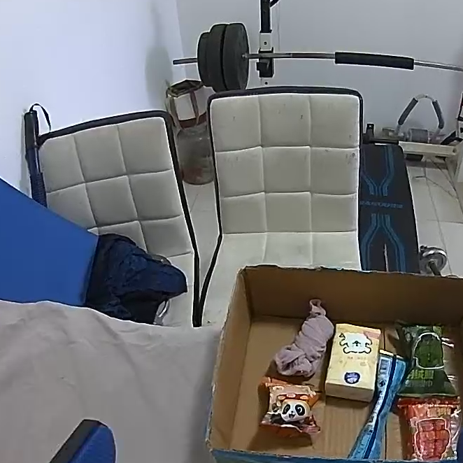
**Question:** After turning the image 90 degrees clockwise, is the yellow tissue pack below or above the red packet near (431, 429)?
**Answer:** Above

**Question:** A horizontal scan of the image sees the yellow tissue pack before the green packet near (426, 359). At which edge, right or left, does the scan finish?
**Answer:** Right

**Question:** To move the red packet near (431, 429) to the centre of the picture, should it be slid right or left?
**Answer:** Left

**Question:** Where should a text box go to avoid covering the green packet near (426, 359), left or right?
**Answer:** Left

